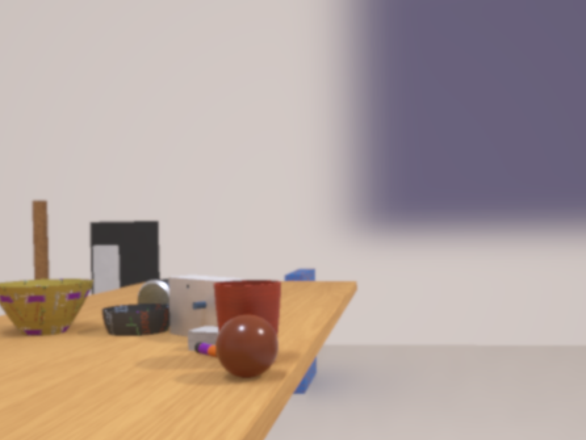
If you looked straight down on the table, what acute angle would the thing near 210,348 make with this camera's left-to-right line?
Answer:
50°
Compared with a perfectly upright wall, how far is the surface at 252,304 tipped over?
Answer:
4°
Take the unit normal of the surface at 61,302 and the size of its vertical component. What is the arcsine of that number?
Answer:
27°
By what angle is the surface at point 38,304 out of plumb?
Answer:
27°
